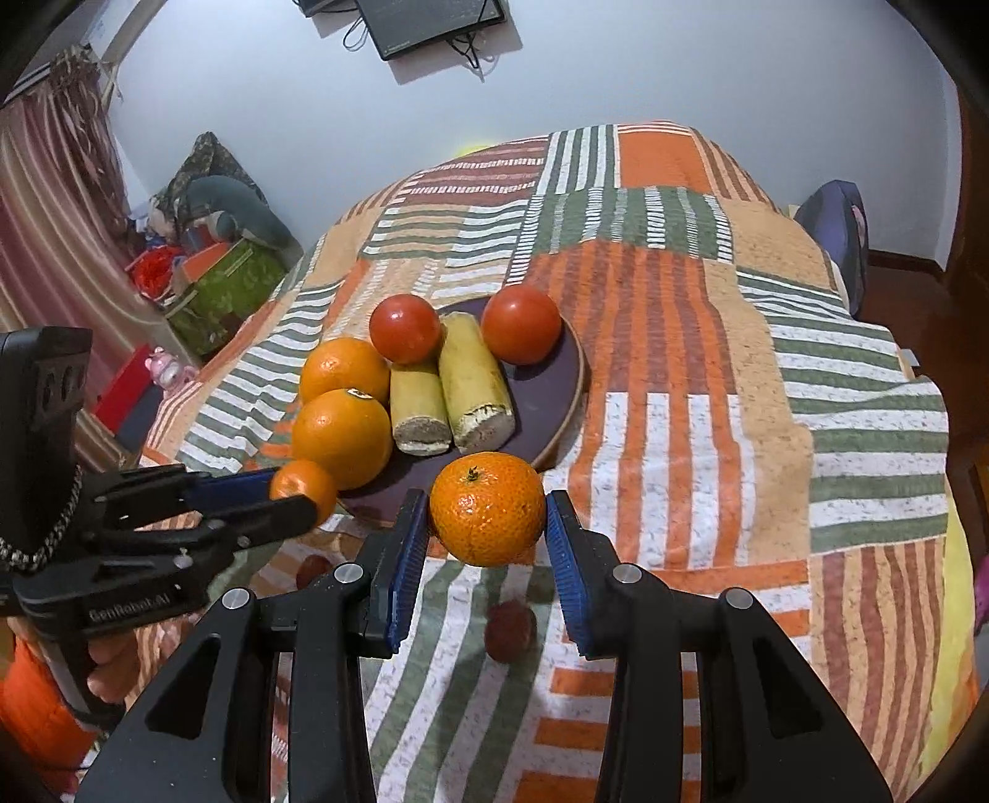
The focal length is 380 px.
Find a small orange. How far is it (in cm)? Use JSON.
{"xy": [486, 500], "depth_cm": 10.8}
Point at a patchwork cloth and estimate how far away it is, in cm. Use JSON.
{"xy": [753, 438], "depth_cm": 15.1}
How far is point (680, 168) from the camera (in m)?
0.357
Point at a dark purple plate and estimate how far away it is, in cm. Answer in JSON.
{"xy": [544, 391], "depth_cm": 22.4}
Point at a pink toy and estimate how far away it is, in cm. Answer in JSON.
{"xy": [170, 375], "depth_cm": 74.7}
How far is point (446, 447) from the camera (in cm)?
23.0
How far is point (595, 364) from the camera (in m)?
0.232
